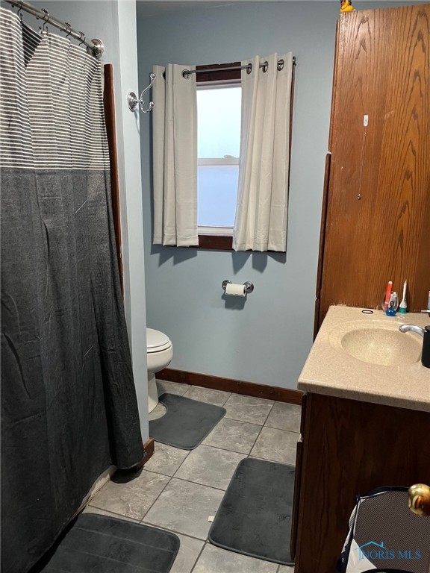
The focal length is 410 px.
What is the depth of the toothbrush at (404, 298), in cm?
167.2
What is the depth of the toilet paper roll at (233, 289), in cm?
267.2
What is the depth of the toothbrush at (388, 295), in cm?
167.8
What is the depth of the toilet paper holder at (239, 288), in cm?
271.1
